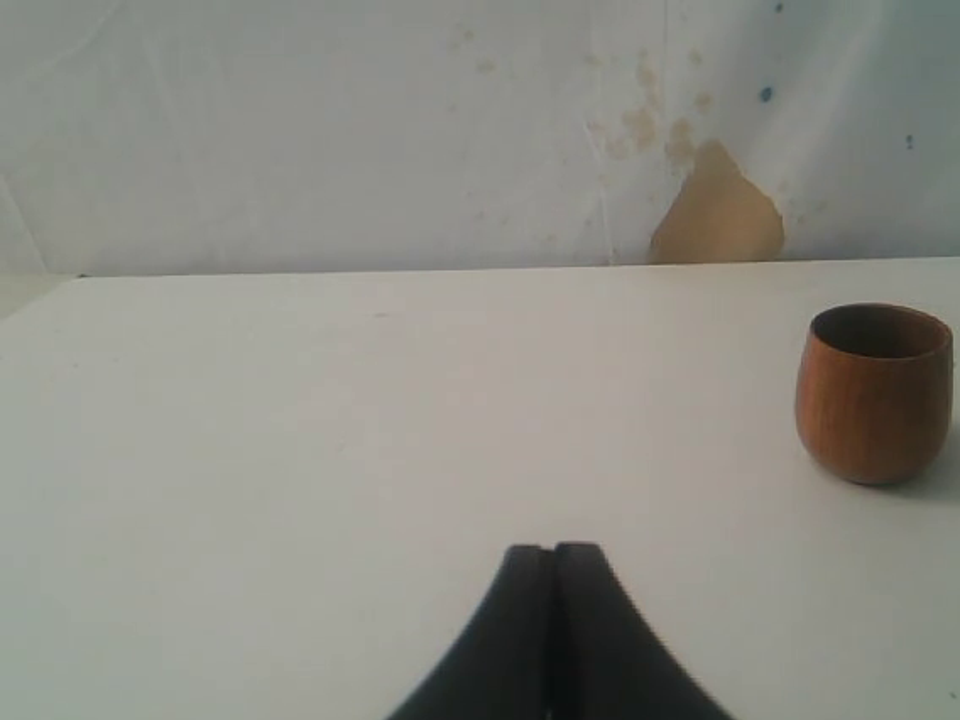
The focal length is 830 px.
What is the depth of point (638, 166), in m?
0.686
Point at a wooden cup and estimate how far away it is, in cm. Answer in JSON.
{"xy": [876, 367], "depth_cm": 38.1}
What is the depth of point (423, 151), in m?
0.707
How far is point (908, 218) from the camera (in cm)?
67.5
